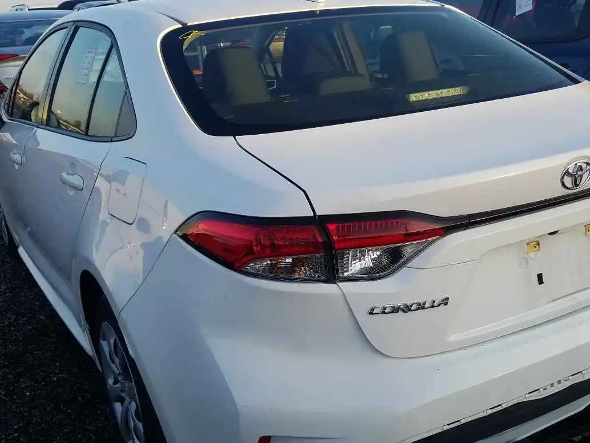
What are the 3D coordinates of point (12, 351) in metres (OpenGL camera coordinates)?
(-1.34, -0.62, -3.46)

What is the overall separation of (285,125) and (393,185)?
48 cm

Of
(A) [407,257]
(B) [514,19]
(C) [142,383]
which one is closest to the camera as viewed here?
(A) [407,257]

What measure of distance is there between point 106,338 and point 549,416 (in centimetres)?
148

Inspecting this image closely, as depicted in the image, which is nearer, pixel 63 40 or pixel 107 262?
pixel 107 262

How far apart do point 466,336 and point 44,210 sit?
1.97 meters

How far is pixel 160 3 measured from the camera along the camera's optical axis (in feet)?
9.04

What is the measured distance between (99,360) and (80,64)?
1.18 meters

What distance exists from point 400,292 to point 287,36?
1.24 m

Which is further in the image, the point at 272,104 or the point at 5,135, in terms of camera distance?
the point at 5,135

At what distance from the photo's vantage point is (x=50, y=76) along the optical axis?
10.7 ft

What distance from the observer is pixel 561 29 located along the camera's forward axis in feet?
13.9

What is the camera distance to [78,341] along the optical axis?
2861 mm

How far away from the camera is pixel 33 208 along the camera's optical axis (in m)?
3.22

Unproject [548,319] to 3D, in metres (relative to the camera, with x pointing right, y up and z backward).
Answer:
(0.67, -0.26, -1.82)

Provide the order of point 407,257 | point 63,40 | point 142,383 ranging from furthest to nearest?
point 63,40 > point 142,383 > point 407,257

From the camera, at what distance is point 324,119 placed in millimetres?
2034

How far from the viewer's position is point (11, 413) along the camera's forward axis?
293 cm

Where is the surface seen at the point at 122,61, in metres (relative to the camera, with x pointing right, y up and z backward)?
(-0.57, 0.52, -2.42)

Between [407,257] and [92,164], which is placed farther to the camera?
[92,164]

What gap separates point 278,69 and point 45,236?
1.33 meters

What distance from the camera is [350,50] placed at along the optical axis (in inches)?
99.5

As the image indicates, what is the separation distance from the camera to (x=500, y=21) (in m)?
4.83
